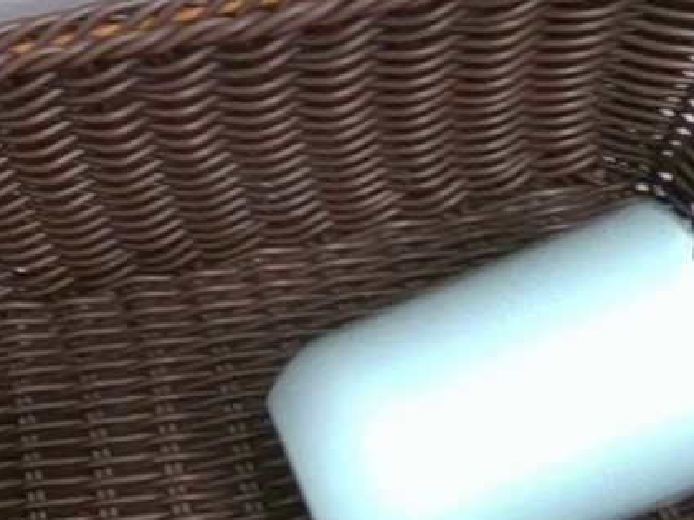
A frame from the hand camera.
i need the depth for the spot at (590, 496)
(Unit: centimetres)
27

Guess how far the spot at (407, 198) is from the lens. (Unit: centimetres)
33

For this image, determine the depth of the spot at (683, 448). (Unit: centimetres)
27

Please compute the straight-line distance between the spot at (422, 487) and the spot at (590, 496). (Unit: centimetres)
4

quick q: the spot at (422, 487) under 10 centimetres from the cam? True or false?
False.

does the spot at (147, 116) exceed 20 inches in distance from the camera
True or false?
False.

